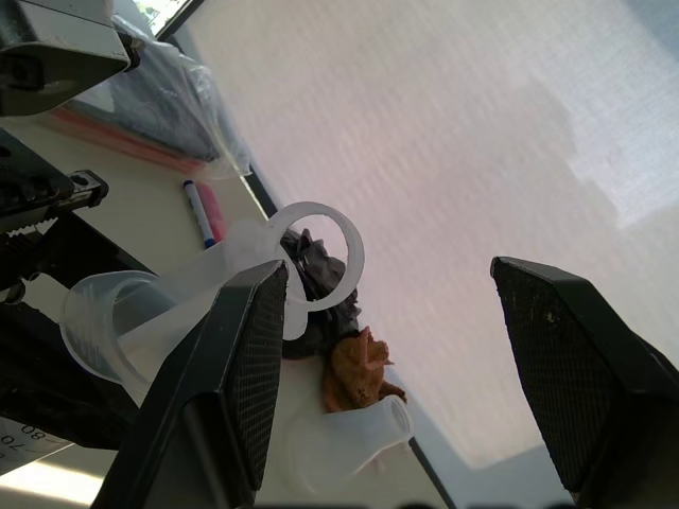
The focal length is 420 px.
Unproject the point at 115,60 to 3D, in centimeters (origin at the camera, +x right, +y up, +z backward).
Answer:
(-6.2, 5.4, -11.4)

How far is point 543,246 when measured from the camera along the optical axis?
2.319 ft

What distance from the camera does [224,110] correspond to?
63.2 cm

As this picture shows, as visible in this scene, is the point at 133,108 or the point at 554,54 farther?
the point at 554,54

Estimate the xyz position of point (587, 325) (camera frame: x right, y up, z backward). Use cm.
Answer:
(4.0, -1.2, -6.6)

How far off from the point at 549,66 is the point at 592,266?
335mm

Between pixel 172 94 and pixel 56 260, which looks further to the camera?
pixel 172 94

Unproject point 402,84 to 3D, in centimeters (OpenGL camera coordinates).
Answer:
(11.5, 29.7, -72.9)

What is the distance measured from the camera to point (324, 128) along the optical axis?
805 millimetres

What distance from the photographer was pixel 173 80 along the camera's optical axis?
0.55 m

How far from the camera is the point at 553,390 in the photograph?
0.247 feet

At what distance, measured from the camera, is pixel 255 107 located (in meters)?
0.86

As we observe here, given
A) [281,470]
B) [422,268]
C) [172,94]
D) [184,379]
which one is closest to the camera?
[184,379]

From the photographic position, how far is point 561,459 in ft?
0.24

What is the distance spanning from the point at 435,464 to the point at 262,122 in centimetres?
78.2

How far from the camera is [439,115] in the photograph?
2.350 ft

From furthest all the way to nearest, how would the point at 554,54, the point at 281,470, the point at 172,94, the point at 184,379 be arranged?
the point at 554,54, the point at 172,94, the point at 281,470, the point at 184,379

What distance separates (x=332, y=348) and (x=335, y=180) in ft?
1.19

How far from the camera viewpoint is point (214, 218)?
0.56 metres

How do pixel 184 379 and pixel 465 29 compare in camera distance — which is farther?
pixel 465 29

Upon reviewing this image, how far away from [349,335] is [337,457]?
7.84 inches

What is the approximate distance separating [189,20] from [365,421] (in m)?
0.87

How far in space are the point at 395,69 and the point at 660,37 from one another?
15.59 inches
